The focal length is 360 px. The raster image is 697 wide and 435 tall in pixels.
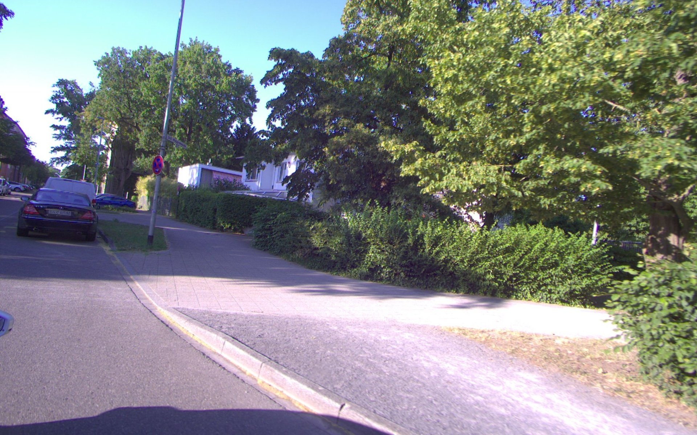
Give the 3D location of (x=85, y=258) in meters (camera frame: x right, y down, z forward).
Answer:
(-6.22, 0.71, 8.43)

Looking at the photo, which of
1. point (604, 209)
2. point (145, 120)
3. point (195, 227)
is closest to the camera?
point (604, 209)

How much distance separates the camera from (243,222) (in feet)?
71.1

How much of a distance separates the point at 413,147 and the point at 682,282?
11.1 feet

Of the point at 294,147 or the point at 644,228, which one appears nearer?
the point at 294,147

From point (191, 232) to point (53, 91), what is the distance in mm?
74068

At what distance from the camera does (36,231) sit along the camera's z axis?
9.73 m

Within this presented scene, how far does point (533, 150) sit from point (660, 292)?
6.55 feet

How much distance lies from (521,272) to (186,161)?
50561 millimetres

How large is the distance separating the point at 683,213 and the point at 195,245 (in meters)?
13.8

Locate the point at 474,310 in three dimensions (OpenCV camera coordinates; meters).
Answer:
(2.77, 1.78, 7.97)

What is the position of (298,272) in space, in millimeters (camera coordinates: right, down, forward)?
(-1469, 1228, 10151)

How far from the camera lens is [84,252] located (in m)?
9.23

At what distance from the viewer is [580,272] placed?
987 centimetres

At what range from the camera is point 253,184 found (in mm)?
29510

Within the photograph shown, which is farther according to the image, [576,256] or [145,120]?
[145,120]

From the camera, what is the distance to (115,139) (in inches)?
2633

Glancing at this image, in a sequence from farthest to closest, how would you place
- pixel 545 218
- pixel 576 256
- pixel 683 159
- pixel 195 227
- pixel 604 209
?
pixel 195 227
pixel 576 256
pixel 545 218
pixel 604 209
pixel 683 159

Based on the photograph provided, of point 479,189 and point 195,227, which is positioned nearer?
point 479,189

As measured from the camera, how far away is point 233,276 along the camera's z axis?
8.48 metres

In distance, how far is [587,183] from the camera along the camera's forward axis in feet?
12.5

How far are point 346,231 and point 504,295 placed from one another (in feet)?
15.5

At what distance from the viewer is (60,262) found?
7.54 m
